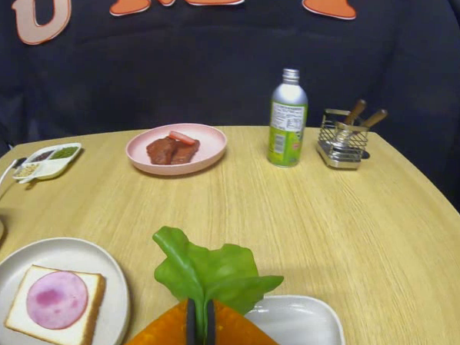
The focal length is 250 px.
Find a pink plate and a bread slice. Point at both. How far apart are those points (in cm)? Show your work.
Pink plate: at (211, 138), depth ≈ 54.0 cm
Bread slice: at (74, 336), depth ≈ 18.2 cm
Gap in the image plane ≈ 33.5 cm
Depth gap = 54.0 - 18.2 = 35.8 cm
Distance = √(gap in the image plane² + depth gap²) = √(33.5² + 35.8²) = 49.0 cm
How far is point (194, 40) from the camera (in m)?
0.549
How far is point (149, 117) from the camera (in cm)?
73.5
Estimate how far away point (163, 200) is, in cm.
39.2
